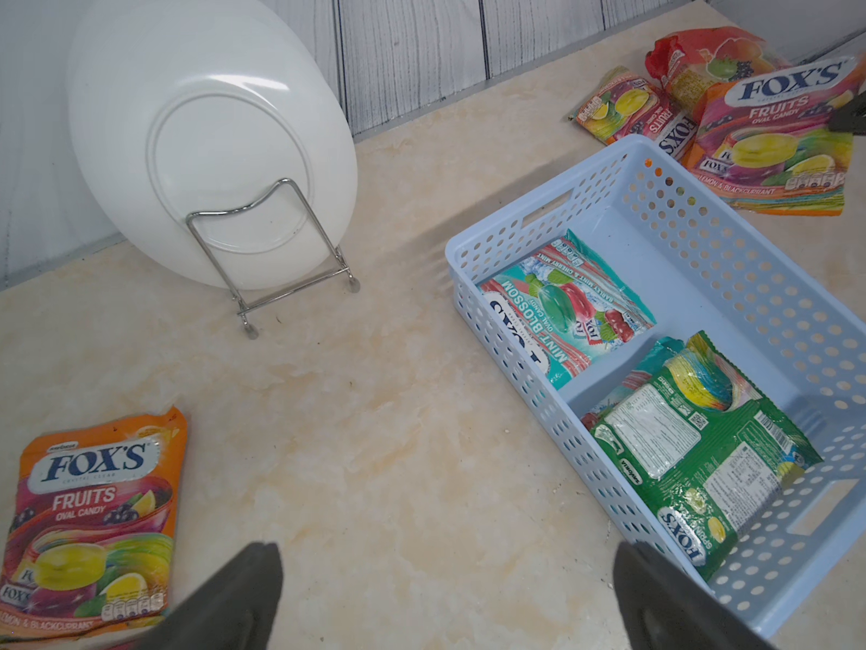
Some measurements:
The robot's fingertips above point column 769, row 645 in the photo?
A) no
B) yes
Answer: B)
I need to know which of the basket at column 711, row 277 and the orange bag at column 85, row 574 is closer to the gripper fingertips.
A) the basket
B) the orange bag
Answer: B)
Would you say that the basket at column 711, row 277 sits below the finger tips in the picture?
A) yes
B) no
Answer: B)
